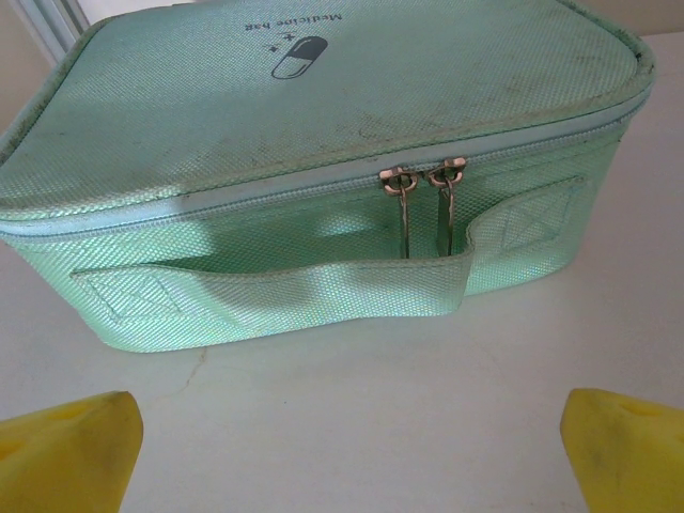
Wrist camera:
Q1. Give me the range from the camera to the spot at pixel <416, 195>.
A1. 14.3cm

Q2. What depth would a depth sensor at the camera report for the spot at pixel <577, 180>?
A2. 15.3cm

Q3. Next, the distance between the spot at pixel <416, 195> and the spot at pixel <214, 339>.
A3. 11.0cm

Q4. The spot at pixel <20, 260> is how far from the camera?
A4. 26.0cm

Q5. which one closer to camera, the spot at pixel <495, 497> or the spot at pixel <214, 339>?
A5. The spot at pixel <495, 497>

